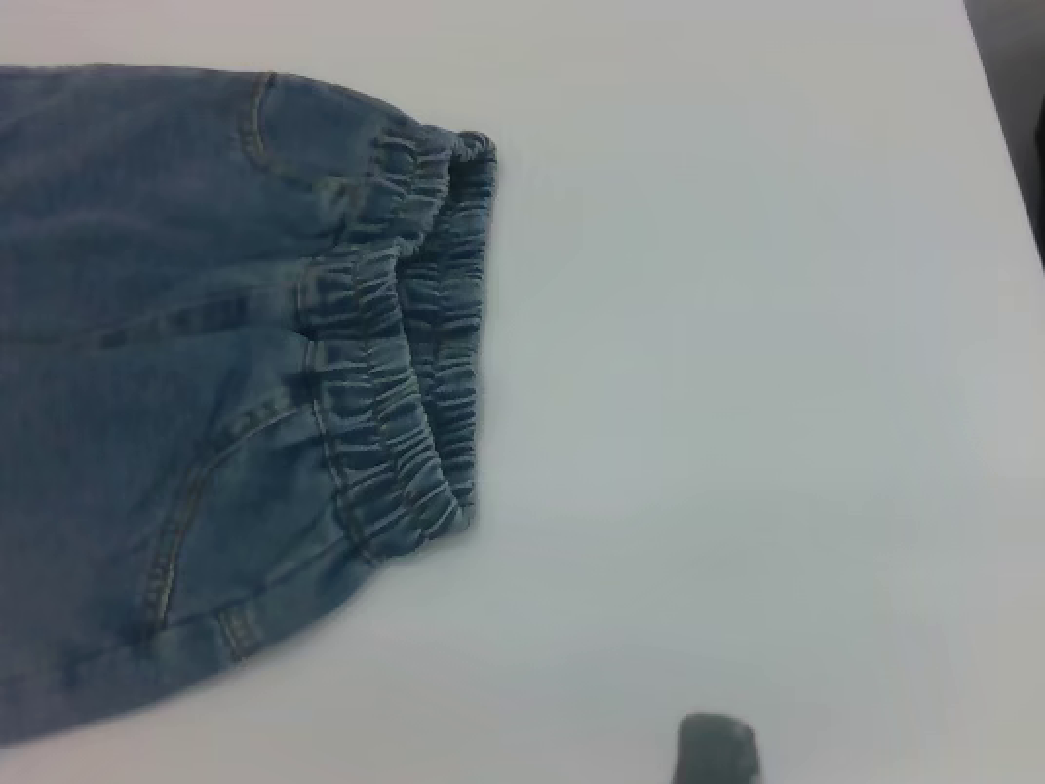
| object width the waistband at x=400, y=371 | 2.7 inches |
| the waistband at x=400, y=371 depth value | 19.4 inches |
